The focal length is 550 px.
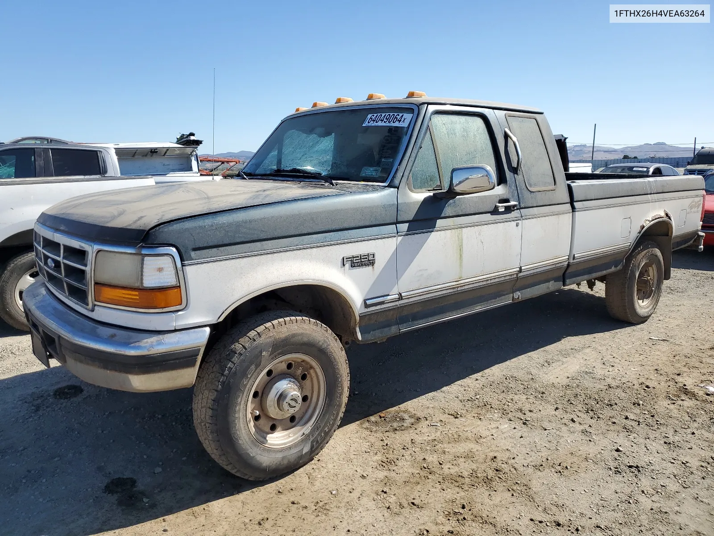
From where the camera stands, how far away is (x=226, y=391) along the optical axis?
2859mm

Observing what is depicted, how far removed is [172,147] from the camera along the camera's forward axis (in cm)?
942

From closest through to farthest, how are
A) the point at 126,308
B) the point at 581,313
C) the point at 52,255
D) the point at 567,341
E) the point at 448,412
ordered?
the point at 126,308, the point at 52,255, the point at 448,412, the point at 567,341, the point at 581,313

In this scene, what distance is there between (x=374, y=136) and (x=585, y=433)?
2500 millimetres

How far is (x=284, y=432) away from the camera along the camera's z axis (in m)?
3.25

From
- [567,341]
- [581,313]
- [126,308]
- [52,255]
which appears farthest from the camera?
[581,313]

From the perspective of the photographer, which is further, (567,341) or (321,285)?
(567,341)

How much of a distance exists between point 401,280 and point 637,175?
4269mm

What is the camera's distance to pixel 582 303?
6980 mm

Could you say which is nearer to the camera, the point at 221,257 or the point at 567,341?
the point at 221,257

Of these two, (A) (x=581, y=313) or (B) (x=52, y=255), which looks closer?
(B) (x=52, y=255)

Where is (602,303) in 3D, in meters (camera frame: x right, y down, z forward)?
(3.10, 0.44, 6.97)

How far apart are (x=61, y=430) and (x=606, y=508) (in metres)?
3.42

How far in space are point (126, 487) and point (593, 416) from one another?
313 cm

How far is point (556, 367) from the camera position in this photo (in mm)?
4895

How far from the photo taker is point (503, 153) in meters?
4.39

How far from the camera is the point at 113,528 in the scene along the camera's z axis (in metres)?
2.78

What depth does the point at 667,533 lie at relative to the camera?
9.01 feet

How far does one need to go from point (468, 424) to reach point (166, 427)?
208cm

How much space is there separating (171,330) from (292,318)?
2.24 ft

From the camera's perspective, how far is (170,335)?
2.69 meters

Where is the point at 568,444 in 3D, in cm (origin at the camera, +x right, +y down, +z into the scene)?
(138, 115, 359)

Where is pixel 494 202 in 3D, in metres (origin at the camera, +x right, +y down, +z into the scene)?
(1.04, -0.49, 4.16)
